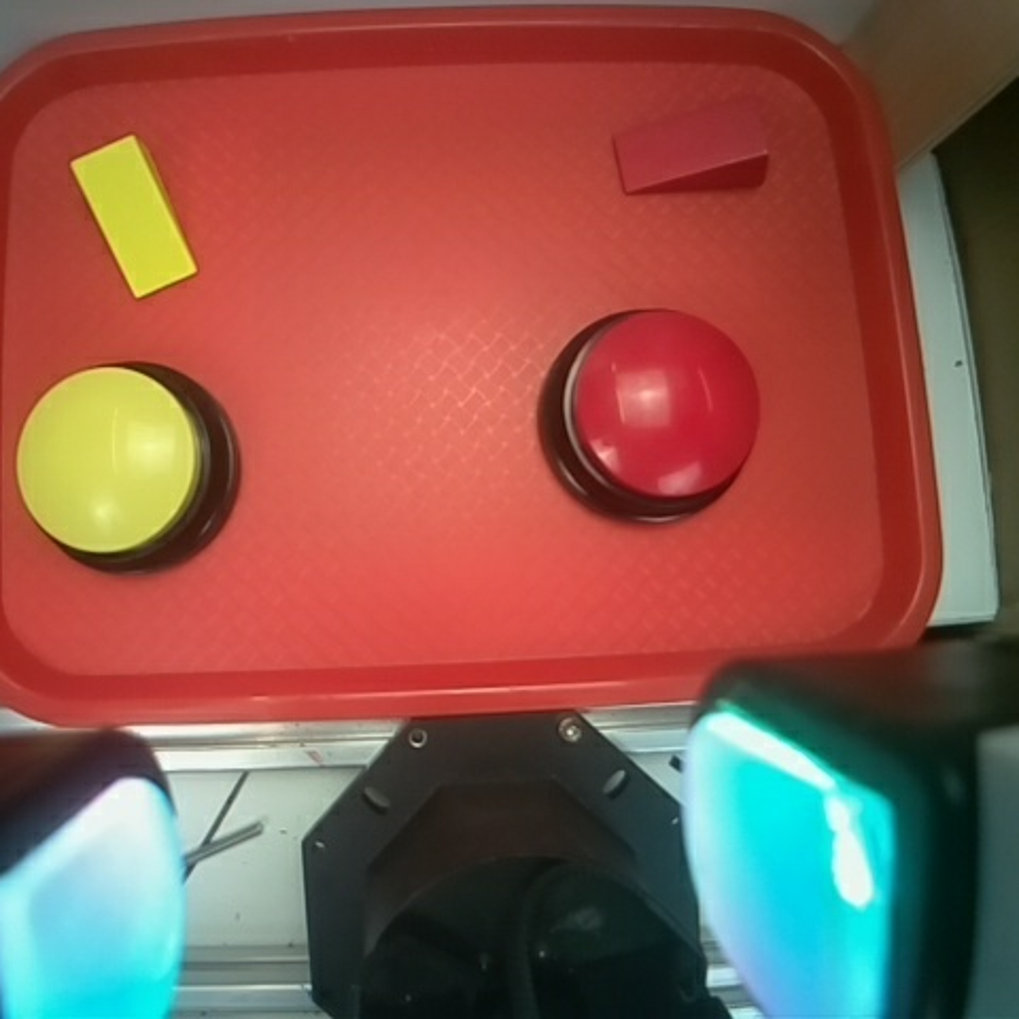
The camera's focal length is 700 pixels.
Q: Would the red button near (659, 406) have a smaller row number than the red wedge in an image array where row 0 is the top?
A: No.
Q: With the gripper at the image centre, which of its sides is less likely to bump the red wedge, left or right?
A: Left.
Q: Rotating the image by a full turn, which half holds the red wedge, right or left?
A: Right.
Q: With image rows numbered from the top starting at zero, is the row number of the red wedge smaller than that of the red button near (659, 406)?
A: Yes.
